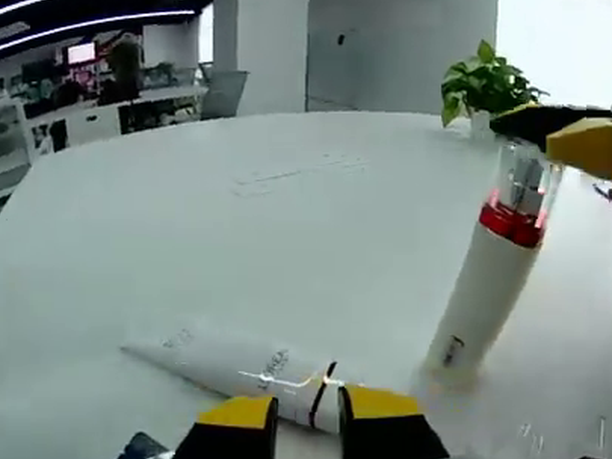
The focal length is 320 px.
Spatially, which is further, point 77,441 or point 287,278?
point 287,278

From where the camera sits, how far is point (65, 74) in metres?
3.398

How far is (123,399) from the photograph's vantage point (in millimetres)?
166

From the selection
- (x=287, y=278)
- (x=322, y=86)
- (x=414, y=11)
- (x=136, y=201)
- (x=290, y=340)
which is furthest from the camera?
(x=322, y=86)

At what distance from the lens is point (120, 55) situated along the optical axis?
294.9cm

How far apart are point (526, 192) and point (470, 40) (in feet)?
9.303

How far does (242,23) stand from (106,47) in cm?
324.1

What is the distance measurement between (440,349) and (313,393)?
0.096 metres

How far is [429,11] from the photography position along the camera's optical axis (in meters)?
2.280

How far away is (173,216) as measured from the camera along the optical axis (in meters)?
0.390

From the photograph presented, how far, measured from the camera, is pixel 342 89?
3.415m

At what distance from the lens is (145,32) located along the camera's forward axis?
4.184 meters

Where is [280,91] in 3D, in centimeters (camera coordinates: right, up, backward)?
(-24.7, 135.5, -291.4)

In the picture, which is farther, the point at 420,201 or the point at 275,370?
the point at 420,201

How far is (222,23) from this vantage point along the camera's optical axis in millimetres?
2580

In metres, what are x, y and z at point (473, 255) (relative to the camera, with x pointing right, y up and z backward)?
(0.097, -0.014, -0.166)

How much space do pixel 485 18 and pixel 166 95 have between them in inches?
104.45

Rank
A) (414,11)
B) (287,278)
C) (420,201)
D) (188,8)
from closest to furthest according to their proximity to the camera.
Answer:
(287,278), (420,201), (414,11), (188,8)

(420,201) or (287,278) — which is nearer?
(287,278)

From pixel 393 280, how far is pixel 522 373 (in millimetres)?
154

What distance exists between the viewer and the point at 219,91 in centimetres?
206.0

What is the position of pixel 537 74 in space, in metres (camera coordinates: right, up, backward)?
(1.777, 1.217, -1.758)

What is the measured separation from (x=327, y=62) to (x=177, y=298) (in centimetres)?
383.1
